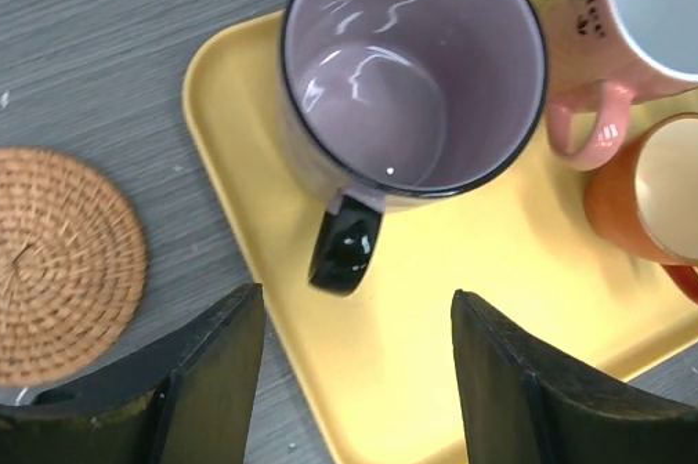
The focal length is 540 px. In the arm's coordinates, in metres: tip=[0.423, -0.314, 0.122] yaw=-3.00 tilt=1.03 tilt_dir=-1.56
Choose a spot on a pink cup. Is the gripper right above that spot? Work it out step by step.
Pink cup: pixel (662, 8)
Where the gripper would land: (335, 298)
Gap right in the image ≈ 0.139 m
Gap up in the image ≈ 0.123 m
Image right, in the arm's axes = (cos(yaw), sin(yaw)) = (cos(-3.00), sin(-3.00)) = (-0.990, -0.141)
Image up, in the arm's axes = (-sin(yaw), cos(yaw)) = (0.141, -0.990)
Move = gap right × image right + gap up × image up = 0.139 × (-0.990, -0.141) + 0.123 × (0.141, -0.990) = (-0.120, -0.141) m
Target = tip + move = (0.423, -0.314) + (-0.120, -0.141) = (0.303, -0.455) m
Distance to move = √((-0.120)² + (-0.141)²) = 0.185 m
Lined up (within 0.02 m)? 0.185 ≥ 0.02, so no
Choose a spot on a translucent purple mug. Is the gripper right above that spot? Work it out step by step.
Translucent purple mug: pixel (413, 73)
Where the gripper would land: (335, 298)
Gap right in the image ≈ 0.038 m
Gap up in the image ≈ 0.099 m
Image right, in the arm's axes = (cos(yaw), sin(yaw)) = (cos(-3.00), sin(-3.00)) = (-0.990, -0.141)
Image up, in the arm's axes = (-sin(yaw), cos(yaw)) = (0.141, -0.990)
Move = gap right × image right + gap up × image up = 0.038 × (-0.990, -0.141) + 0.099 × (0.141, -0.990) = (-0.024, -0.103) m
Target = tip + move = (0.423, -0.314) + (-0.024, -0.103) = (0.399, -0.417) m
Distance to move = √((-0.024)² + (-0.103)²) = 0.106 m
Lined up (within 0.02 m)? 0.106 ≥ 0.02, so no
